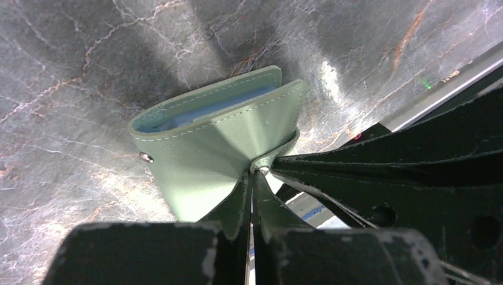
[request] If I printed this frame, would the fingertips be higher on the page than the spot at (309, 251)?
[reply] yes
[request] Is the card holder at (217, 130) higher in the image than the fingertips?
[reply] yes
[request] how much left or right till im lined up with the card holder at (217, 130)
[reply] left 15 millimeters
